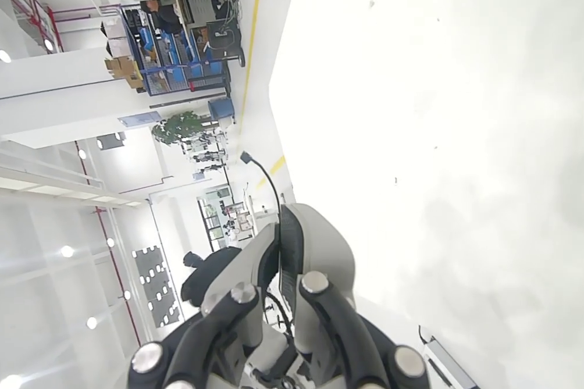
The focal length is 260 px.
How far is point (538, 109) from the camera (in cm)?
17.5
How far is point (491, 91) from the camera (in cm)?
20.1
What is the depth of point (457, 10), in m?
0.21
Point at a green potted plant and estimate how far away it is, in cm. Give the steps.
Position in the image: (184, 125)
Opposite edges: (153, 136), (202, 120)
Size in the image = √((202 − 153)² + (136 − 120)²) = 52 px
Physical size ≈ 117.0 cm
Distance = focal length × physical size / size in the image = 260 × 117.0 / 52 = 585.0 cm
